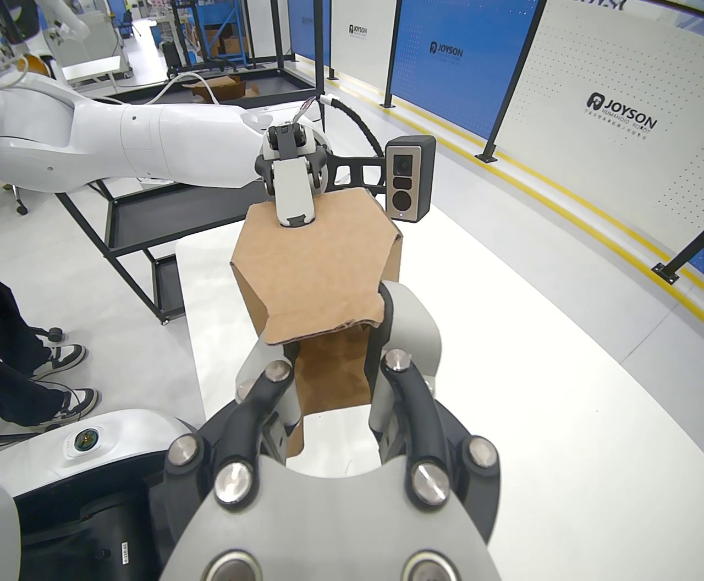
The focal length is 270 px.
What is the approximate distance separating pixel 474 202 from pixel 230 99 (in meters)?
1.592

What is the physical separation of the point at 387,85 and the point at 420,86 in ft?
1.611

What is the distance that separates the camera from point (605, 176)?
4.970 ft

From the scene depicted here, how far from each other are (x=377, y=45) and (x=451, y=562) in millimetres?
3834

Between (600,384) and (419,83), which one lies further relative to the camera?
(419,83)

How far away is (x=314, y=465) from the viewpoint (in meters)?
0.317

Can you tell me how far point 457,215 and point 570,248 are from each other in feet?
2.210

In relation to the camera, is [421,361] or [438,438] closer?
[438,438]

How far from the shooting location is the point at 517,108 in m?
1.799

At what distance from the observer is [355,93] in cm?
315.4

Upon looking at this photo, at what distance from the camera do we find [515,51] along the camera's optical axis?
165.4 centimetres

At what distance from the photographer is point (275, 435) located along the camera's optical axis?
0.265 ft

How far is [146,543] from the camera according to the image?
494mm

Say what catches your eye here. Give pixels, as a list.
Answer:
- carton (319, 258)

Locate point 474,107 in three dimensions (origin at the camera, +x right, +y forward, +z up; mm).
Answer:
(1128, 2084, 1560)

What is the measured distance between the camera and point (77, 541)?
45.3 centimetres

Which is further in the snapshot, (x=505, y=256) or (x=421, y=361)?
(x=505, y=256)

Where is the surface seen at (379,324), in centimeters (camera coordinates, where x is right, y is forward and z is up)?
(1.5, 10.0, -1.2)
